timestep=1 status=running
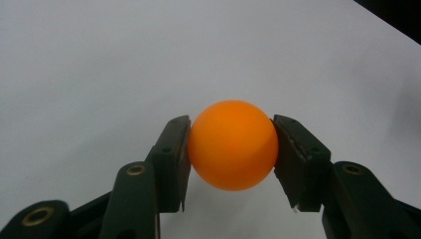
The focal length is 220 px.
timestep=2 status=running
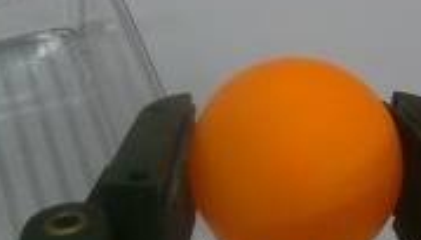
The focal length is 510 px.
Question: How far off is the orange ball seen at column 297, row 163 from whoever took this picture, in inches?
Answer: 2.8 in.

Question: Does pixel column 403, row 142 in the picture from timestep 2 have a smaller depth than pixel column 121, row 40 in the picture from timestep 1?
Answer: Yep.

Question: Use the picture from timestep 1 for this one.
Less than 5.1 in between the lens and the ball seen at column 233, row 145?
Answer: Yep.

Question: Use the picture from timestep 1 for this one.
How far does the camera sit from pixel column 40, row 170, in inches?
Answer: 5.1 in.

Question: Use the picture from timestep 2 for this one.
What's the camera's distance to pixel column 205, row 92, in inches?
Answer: 9.5 in.

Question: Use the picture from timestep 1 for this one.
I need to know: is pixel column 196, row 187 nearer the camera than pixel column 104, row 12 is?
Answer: Yep.

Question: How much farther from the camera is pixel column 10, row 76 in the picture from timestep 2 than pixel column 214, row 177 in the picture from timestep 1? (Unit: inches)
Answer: 5.8 in.

